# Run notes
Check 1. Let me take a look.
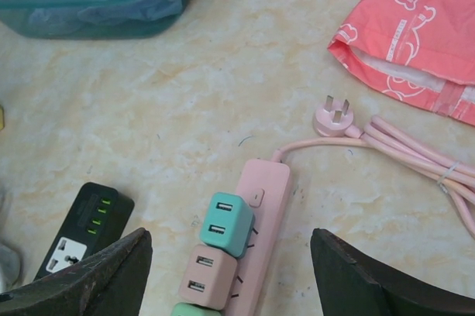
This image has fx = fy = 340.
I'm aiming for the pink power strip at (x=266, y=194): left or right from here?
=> right
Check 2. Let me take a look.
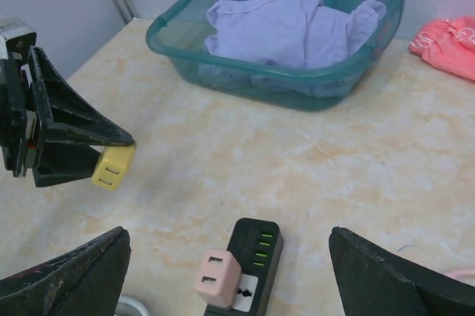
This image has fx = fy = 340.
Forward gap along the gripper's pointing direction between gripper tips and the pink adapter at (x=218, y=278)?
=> 4.2cm forward.
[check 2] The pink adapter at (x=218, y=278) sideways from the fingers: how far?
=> For the pink adapter at (x=218, y=278): 1.4cm to the left.
